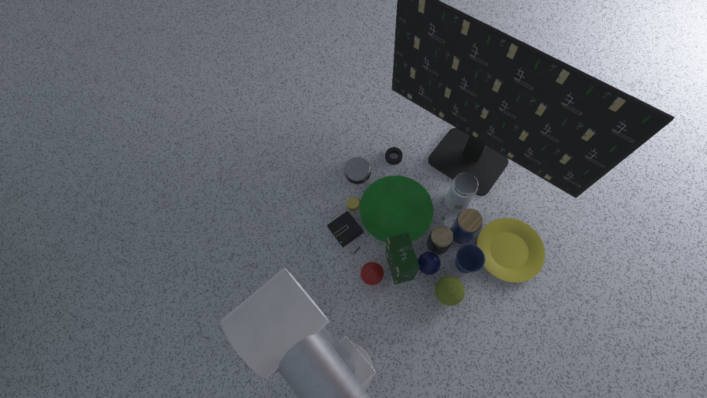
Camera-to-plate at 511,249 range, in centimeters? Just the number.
117.1
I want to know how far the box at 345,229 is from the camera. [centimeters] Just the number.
119.7
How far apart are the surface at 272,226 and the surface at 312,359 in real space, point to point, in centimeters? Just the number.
74.0
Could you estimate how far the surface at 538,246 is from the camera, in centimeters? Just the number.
116.0
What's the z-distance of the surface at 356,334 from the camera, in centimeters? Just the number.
110.7
